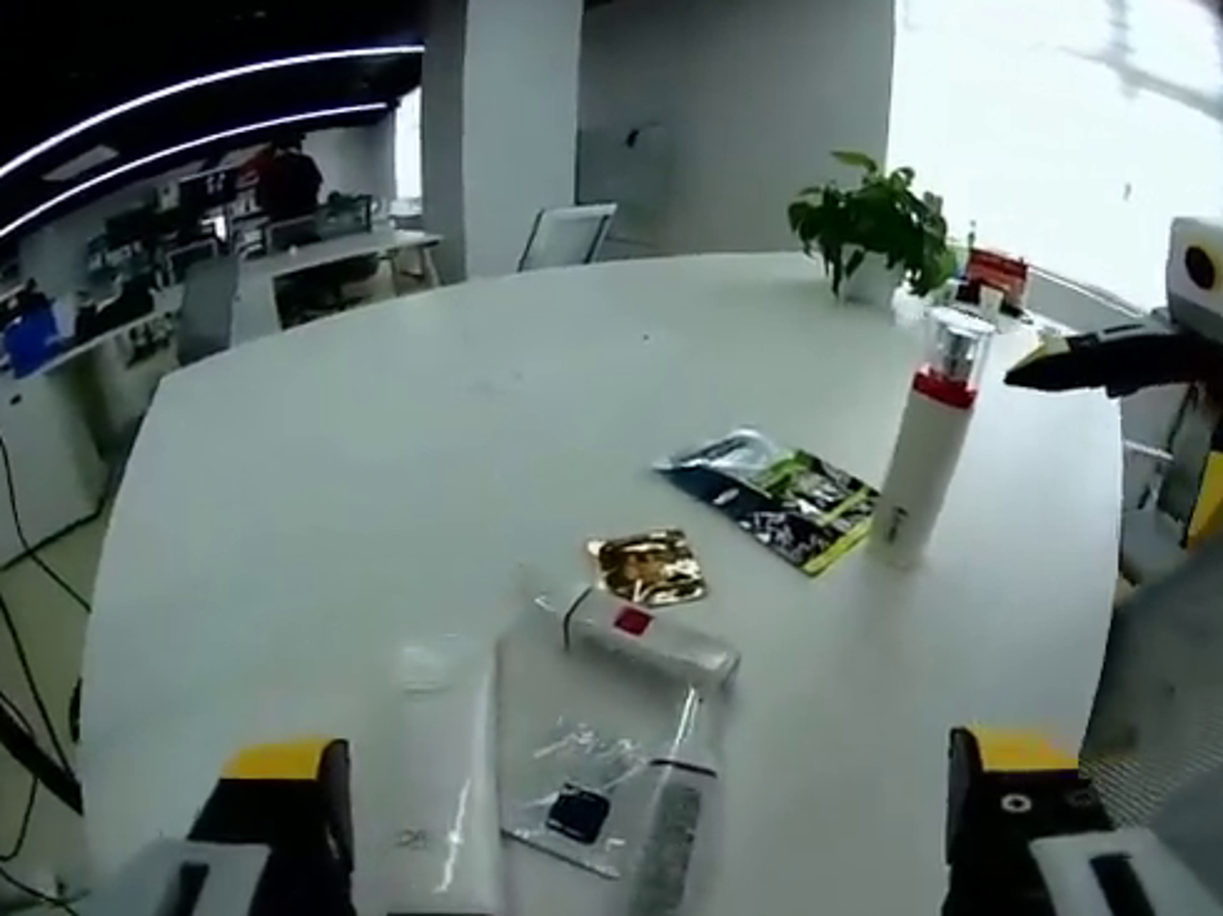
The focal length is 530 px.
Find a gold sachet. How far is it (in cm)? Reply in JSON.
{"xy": [647, 565], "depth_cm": 31.7}
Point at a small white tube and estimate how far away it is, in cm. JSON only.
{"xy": [645, 637], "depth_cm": 23.5}
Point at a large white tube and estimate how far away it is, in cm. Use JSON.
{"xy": [448, 849], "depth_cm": 14.5}
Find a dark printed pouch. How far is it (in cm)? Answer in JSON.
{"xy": [777, 492], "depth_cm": 38.2}
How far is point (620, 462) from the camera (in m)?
0.416
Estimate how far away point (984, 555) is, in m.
0.333
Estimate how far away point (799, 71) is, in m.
2.046
